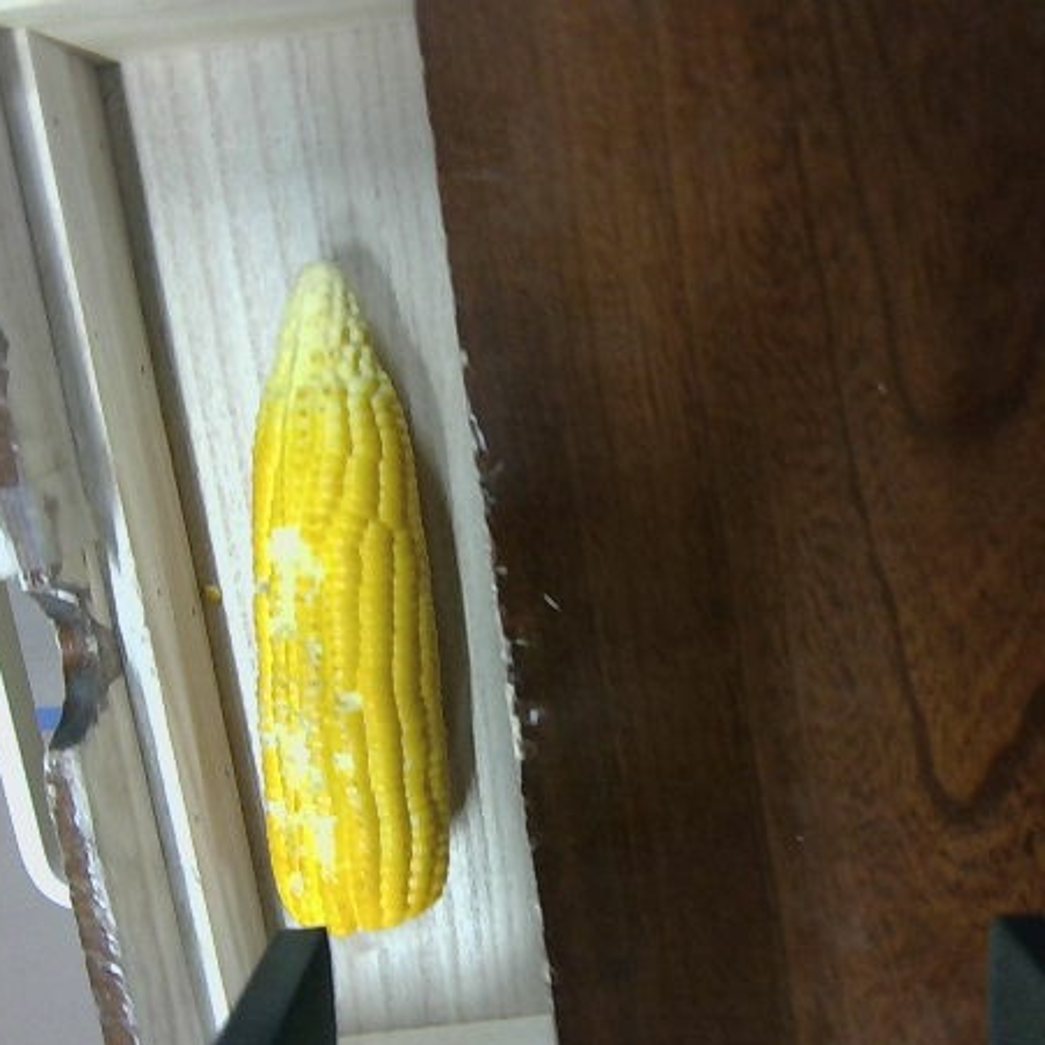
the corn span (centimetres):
17.8
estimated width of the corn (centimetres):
4.5
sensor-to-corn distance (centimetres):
27.5
